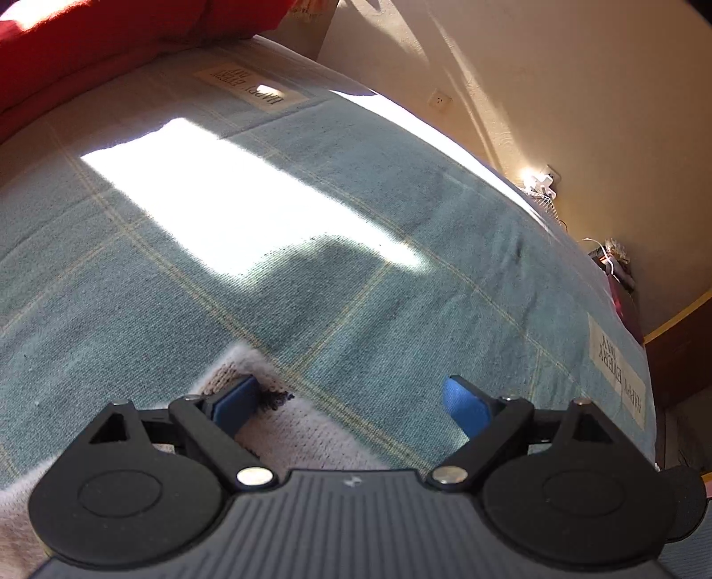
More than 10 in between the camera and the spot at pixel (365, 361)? No
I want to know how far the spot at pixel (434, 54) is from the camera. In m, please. 1.084 m
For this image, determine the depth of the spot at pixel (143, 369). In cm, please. 14.5 cm
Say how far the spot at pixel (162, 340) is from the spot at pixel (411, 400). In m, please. 0.147 m
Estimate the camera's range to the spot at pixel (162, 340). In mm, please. 157 mm
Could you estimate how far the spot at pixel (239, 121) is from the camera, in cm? 28.9 cm
